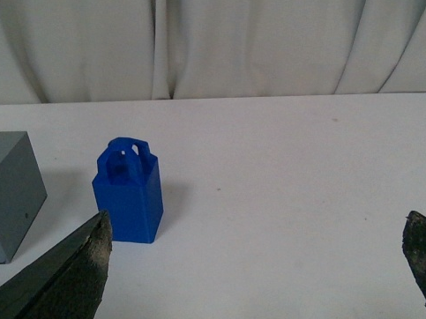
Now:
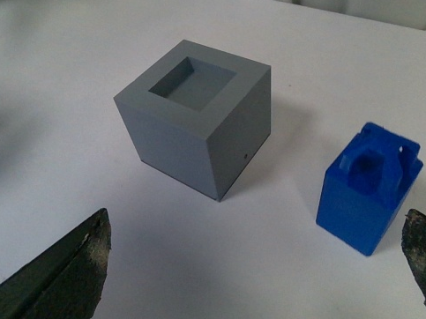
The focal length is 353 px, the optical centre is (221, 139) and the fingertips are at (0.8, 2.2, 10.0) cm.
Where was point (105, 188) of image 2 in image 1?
out of view
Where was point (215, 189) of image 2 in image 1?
[2, 249]
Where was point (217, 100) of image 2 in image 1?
out of view
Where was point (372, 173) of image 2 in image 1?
[124, 170]
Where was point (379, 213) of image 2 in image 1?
[137, 192]
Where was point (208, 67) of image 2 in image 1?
out of view
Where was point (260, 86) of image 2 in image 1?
[21, 147]
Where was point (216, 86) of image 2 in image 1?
out of view
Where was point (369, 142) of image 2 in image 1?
[112, 148]
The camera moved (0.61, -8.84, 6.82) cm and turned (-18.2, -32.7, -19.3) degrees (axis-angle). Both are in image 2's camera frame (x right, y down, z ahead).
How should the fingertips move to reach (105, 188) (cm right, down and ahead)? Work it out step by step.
Match in image 1: out of view, so can't triangulate
Depth by eye ≈ 32.1 cm
Right of the camera ≈ -10.7 cm
Down from the camera ≈ 4.4 cm
From the fingertips = (right, down, depth) - fingertips = (-10.7, 4.4, 32.1) - (0.8, 2.2, 10.0) = (-11.5, 2.2, 22.1) cm
Between the fingers? no
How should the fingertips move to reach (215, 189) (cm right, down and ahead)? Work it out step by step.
Match in image 1: (2, 249)
Lens distortion: small
Corrected for the turn = (2, 249) rotated by (18.2, 32.7, 19.3) degrees = (225, 91)
Disparity in y = 91 - 189 = -98 px
Pixels from centre = 91 - 139 = -48 px
Depth = (focal length × move down - pixels from centre × move ahead) / disparity = (353 × (-8.84) - (-48) × 6.82) / (-98) = (-3120.52 - (-327.36)) / (-98) = -2793.16 / (-98) = 28.5 cm
Right of the camera = (x - centre x) × depth / focal length = (215 - 221) × 28.5 / 353 = -0.5 cm
Down from the camera = (y - centre y) × depth / focal length = (189 - 139) × 28.5 / 353 = 4.0 cm
From the fingertips = (right, down, depth) - fingertips = (-0.5, 4.0, 28.5) - (0.8, 2.2, 10.0) = (-1.3, 1.8, 18.5) cm
Between the fingers? no
